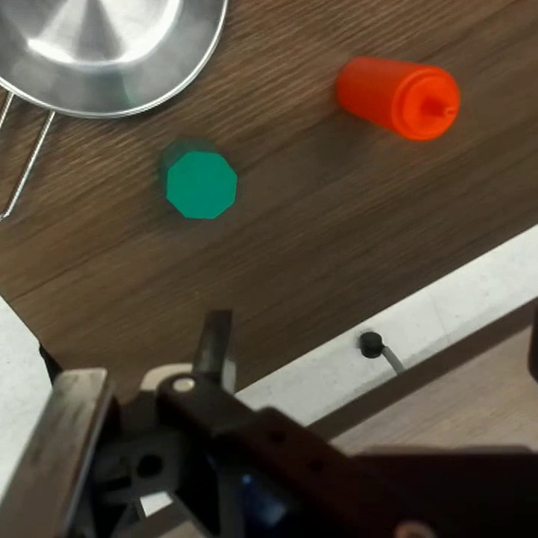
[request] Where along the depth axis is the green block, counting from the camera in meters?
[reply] 0.285
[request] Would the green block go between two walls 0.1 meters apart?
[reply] Yes.
